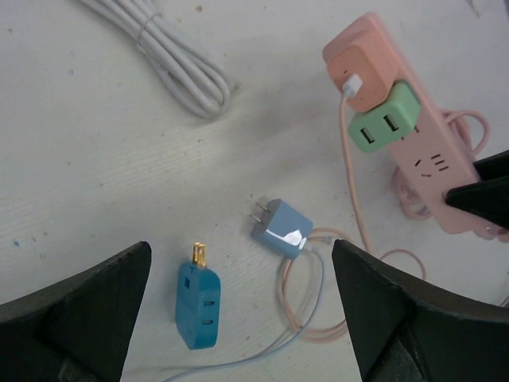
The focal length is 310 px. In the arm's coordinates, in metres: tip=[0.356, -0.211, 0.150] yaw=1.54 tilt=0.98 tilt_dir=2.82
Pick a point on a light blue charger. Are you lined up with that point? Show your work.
Light blue charger: at (284, 231)
Going straight down, the gripper lands at: (186, 232)
Offset right in the picture ≈ 0.084 m
Offset up in the picture ≈ 0.002 m
Picture right, in the arm's axes = (cos(yaw), sin(yaw)) = (cos(1.54), sin(1.54)) = (0.031, 1.000)
Picture up, in the arm's axes = (-sin(yaw), cos(yaw)) = (-1.000, 0.031)
Move = offset right × picture right + offset up × picture up = 0.084 × (0.031, 1.000) + 0.002 × (-1.000, 0.031) = (0.001, 0.084) m
Target = tip + move = (0.356, -0.211) + (0.001, 0.084) = (0.357, -0.127) m
Distance to move = √(0.001² + 0.084²) = 0.084 m
Lined up (within 0.02 m)? 0.084 ≥ 0.02, so no
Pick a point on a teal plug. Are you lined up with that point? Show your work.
Teal plug: at (200, 305)
Going straight down, the gripper lands at: (186, 232)
Offset right in the picture ≈ -0.002 m
Offset up in the picture ≈ -0.046 m
Picture right, in the arm's axes = (cos(yaw), sin(yaw)) = (cos(1.54), sin(1.54)) = (0.031, 1.000)
Picture up, in the arm's axes = (-sin(yaw), cos(yaw)) = (-1.000, 0.031)
Move = offset right × picture right + offset up × picture up = -0.002 × (0.031, 1.000) + (-0.046) × (-1.000, 0.031) = (0.046, -0.003) m
Target = tip + move = (0.356, -0.211) + (0.046, -0.003) = (0.402, -0.214) m
Distance to move = √(0.046² + (-0.003)²) = 0.046 m
Lined up (within 0.02 m)? 0.046 ≥ 0.02, so no
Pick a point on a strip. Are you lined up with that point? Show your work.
Strip: at (429, 163)
Going straight down, the gripper lands at: (186, 232)
Offset right in the picture ≈ 0.174 m
Offset up in the picture ≈ 0.058 m
Picture right, in the arm's axes = (cos(yaw), sin(yaw)) = (cos(1.54), sin(1.54)) = (0.031, 1.000)
Picture up, in the arm's axes = (-sin(yaw), cos(yaw)) = (-1.000, 0.031)
Move = offset right × picture right + offset up × picture up = 0.174 × (0.031, 1.000) + 0.058 × (-1.000, 0.031) = (-0.053, 0.176) m
Target = tip + move = (0.356, -0.211) + (-0.053, 0.176) = (0.303, -0.035) m
Distance to move = √((-0.053)² + 0.176²) = 0.184 m
Lined up (within 0.02 m)? 0.184 ≥ 0.02, so no
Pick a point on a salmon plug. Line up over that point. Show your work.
Salmon plug: at (362, 67)
Going straight down, the gripper lands at: (186, 232)
Offset right in the picture ≈ 0.082 m
Offset up in the picture ≈ 0.109 m
Picture right, in the arm's axes = (cos(yaw), sin(yaw)) = (cos(1.54), sin(1.54)) = (0.031, 1.000)
Picture up, in the arm's axes = (-sin(yaw), cos(yaw)) = (-1.000, 0.031)
Move = offset right × picture right + offset up × picture up = 0.082 × (0.031, 1.000) + 0.109 × (-1.000, 0.031) = (-0.106, 0.085) m
Target = tip + move = (0.356, -0.211) + (-0.106, 0.085) = (0.250, -0.126) m
Distance to move = √((-0.106)² + 0.085²) = 0.136 m
Lined up to begin with (within 0.02 m)? 0.136 ≥ 0.02, so no
